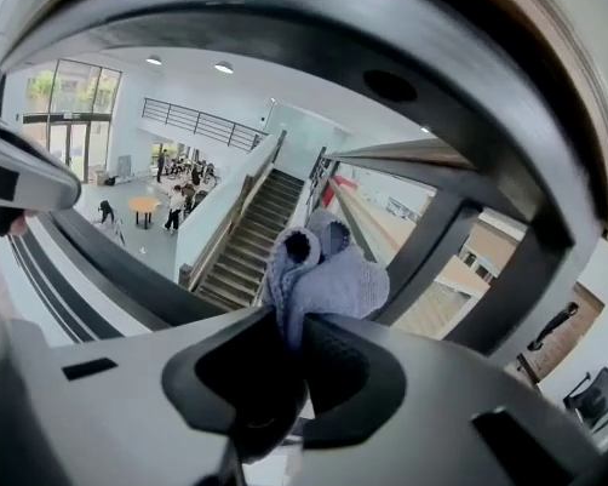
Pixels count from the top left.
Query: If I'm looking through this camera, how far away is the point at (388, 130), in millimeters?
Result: 5063 mm
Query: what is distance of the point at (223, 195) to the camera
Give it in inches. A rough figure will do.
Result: 129 in
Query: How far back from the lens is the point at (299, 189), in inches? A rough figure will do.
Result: 227 in
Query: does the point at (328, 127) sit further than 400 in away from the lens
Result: no
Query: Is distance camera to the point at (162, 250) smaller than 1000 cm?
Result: yes
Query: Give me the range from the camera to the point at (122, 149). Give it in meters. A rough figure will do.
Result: 4.98 m
